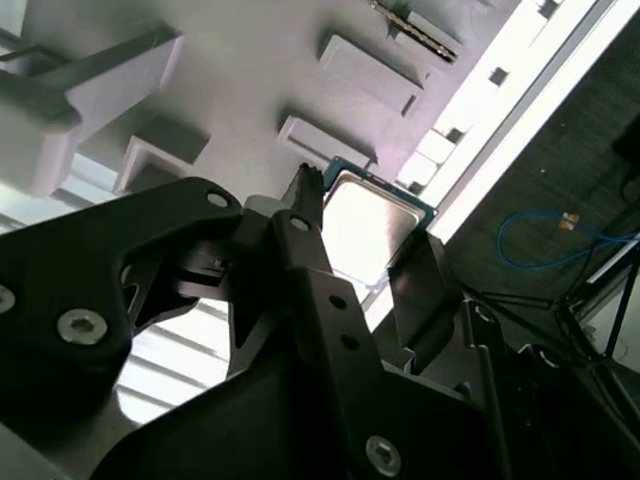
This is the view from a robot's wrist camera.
What's the z-distance of pixel 282,50 from the camera? Report lengths in inches. Roughly is fine. Digits only. 10
Which is further off, pixel 635,361 or pixel 379,110? pixel 635,361
Of pixel 597,337 and pixel 437,49, which has the smaller depth? pixel 437,49
